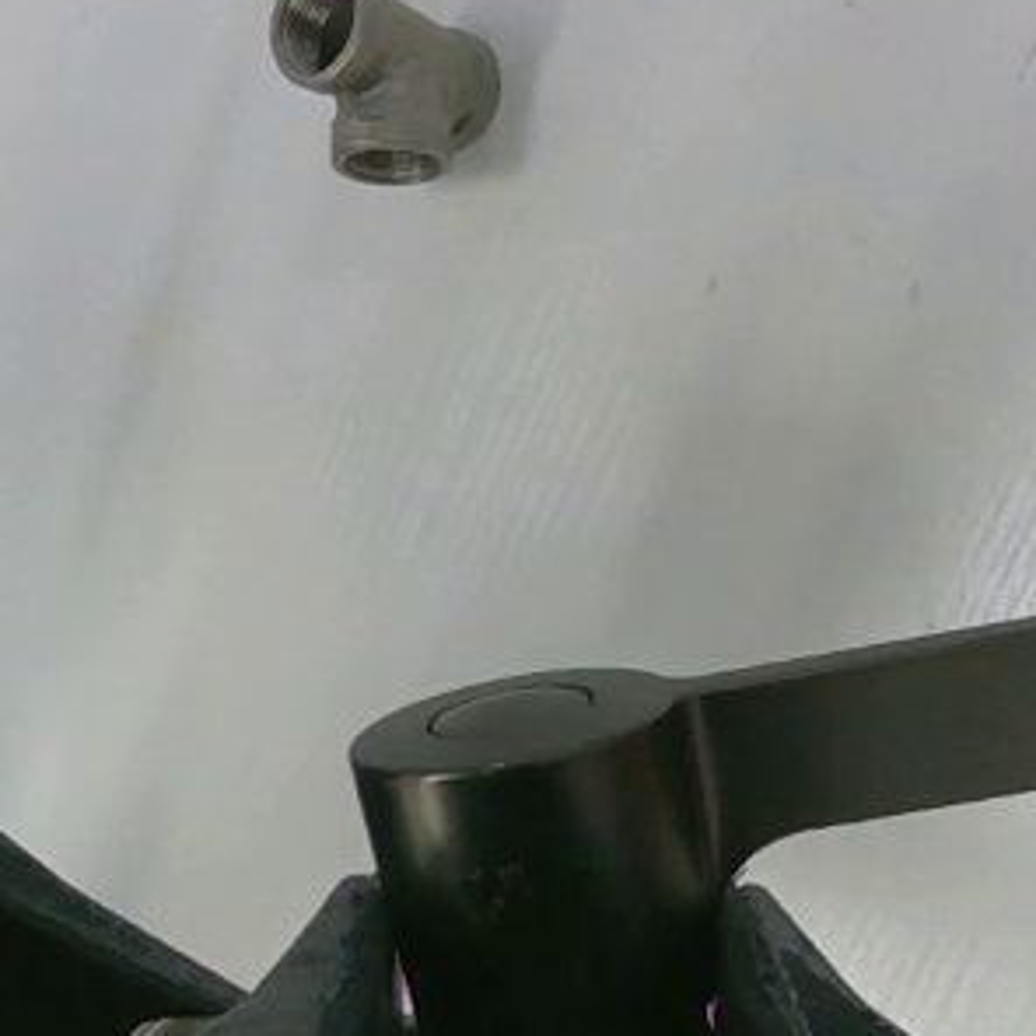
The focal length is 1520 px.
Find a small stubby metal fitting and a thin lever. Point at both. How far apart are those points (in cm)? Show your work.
Small stubby metal fitting: at (407, 71), depth ~ 30.5 cm
Thin lever: at (572, 789), depth ~ 12.5 cm
Offset across the image ~ 14.4 cm
Depth offset = 30.5 - 12.5 = 18.0 cm
Total distance = sqrt(offset across the image**2 + depth offset**2) = sqrt(14.4**2 + 18.0**2) = 23.1 cm
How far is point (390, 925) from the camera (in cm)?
13.7
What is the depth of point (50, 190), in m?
0.41
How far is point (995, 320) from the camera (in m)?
0.28
